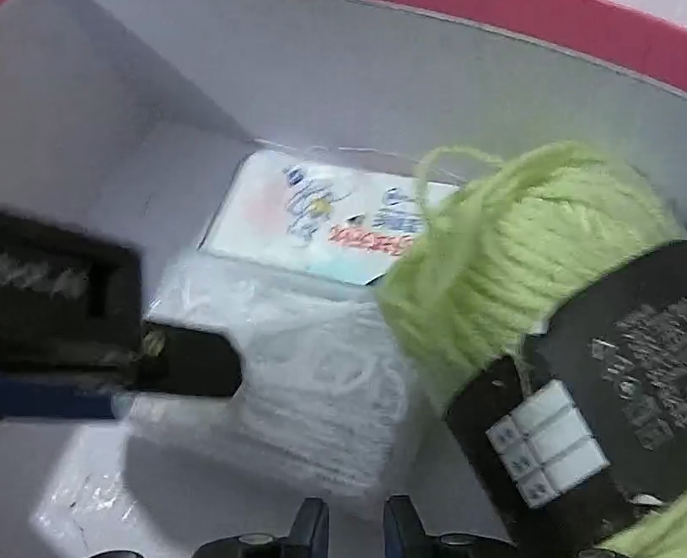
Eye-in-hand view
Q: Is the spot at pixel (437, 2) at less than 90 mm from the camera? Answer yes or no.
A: no
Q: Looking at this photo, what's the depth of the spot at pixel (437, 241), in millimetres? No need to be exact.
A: It's about 157 mm away.
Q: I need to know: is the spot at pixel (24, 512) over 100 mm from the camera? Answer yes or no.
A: yes
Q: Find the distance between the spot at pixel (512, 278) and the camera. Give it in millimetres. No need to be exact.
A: Depth: 147 mm.
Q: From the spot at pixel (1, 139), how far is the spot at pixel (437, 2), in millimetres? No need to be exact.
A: It comes to 184 mm.
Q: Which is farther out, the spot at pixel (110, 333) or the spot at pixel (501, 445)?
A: Looks like the spot at pixel (501, 445).
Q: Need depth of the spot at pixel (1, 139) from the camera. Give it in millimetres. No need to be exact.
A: Somewhere near 230 mm.
